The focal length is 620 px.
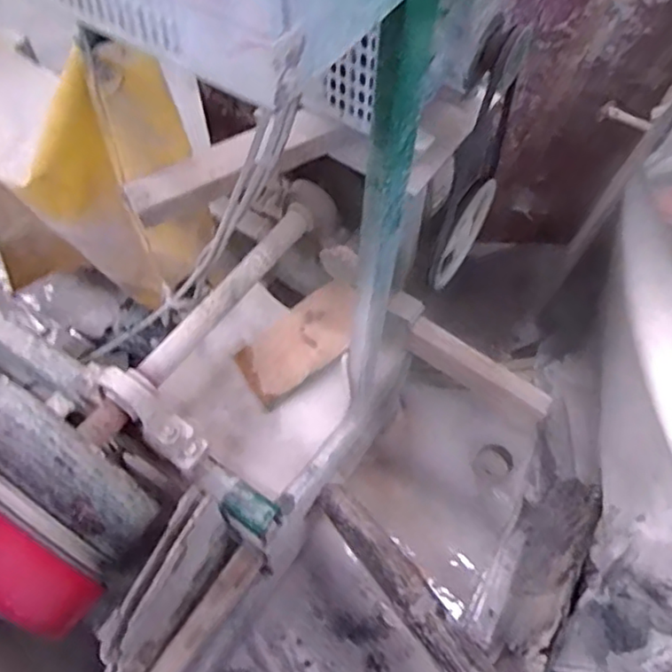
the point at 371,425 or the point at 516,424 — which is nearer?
the point at 371,425

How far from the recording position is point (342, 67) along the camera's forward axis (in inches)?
31.85

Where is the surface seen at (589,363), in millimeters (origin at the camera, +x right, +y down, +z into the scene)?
(600, 64, 1454)

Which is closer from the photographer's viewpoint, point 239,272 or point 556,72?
point 239,272

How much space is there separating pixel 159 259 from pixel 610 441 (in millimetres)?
856

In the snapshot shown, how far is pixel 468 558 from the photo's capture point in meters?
1.326

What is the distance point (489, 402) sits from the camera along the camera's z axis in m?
1.517

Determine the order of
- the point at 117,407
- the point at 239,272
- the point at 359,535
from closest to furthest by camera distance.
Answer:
the point at 117,407 < the point at 239,272 < the point at 359,535

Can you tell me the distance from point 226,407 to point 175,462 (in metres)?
0.205

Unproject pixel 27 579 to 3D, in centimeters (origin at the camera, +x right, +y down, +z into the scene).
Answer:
(-31.4, 24.7, 62.5)

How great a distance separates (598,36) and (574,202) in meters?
0.530

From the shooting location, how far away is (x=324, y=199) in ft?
3.298

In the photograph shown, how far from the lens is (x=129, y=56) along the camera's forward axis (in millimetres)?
716

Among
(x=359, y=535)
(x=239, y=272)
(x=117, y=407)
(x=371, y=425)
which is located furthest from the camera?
(x=371, y=425)

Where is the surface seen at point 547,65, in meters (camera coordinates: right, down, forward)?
(0.420, -0.538, 1.222)

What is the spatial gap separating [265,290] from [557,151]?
0.831m

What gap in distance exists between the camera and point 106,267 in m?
1.096

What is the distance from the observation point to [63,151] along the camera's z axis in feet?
2.867

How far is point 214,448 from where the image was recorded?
1014 mm

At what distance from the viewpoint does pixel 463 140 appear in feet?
3.099

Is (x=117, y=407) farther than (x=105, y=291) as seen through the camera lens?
No

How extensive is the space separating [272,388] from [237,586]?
317 millimetres

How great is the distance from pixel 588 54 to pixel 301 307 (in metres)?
0.747
